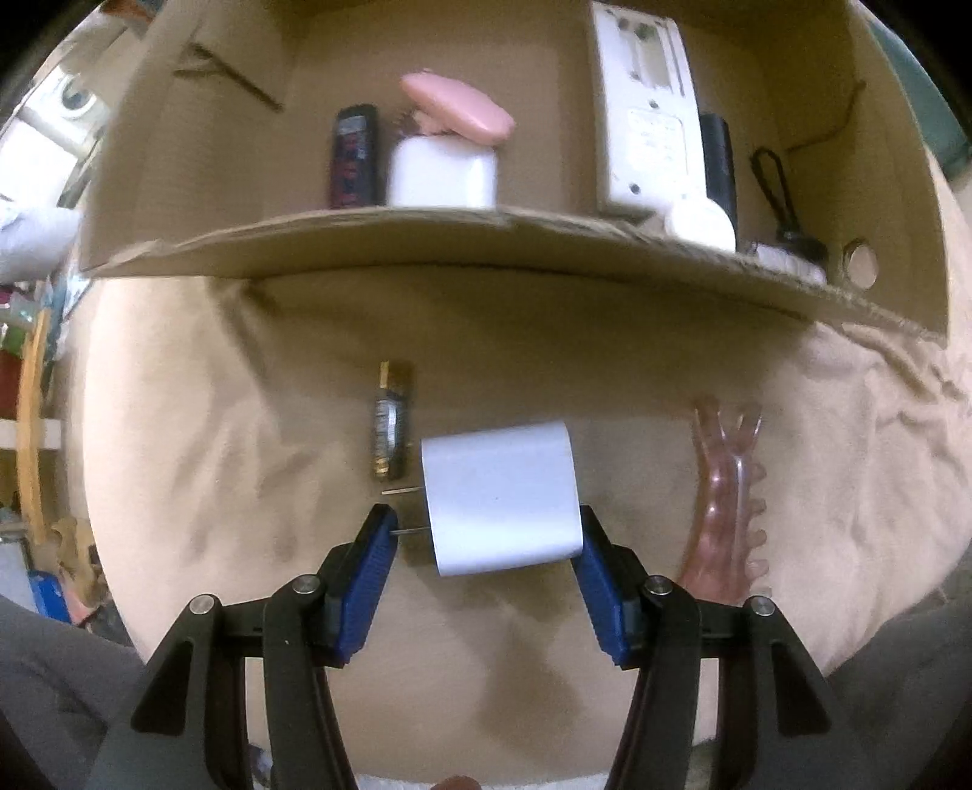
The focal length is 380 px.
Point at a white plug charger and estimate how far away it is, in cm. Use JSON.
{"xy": [500, 500], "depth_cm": 9.8}
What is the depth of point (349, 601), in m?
0.072
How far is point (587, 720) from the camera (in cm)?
12.1
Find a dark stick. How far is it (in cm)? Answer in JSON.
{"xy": [353, 155], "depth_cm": 12.0}
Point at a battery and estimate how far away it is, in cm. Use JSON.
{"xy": [390, 420], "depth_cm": 13.2}
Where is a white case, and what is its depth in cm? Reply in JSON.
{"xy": [442, 174], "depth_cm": 12.0}
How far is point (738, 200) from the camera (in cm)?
12.5
